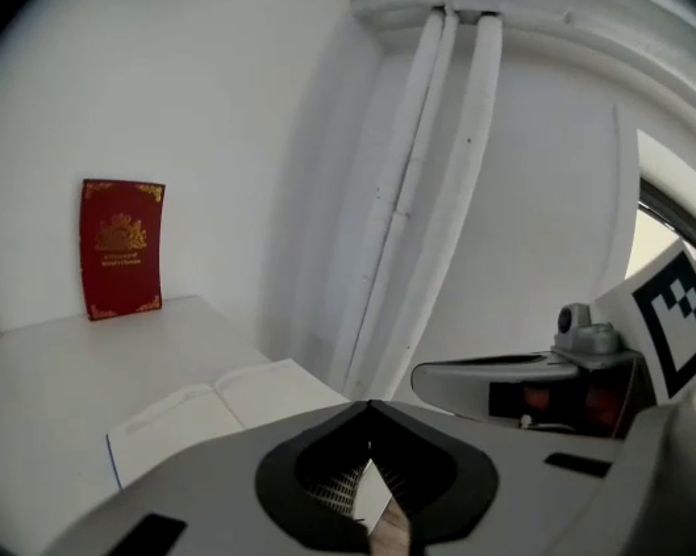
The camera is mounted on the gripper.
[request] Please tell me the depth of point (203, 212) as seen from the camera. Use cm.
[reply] About 43.8 cm
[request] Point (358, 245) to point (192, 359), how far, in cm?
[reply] About 69.2 cm
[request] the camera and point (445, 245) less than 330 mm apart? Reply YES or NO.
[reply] NO
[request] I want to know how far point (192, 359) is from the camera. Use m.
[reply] About 0.263 m
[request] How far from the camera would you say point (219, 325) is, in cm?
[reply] About 38.0 cm
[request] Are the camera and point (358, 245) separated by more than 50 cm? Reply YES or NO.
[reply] YES
